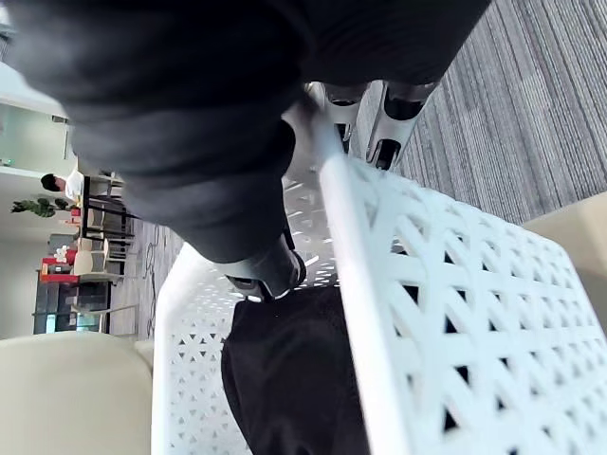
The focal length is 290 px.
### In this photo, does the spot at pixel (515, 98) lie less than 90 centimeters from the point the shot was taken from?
yes

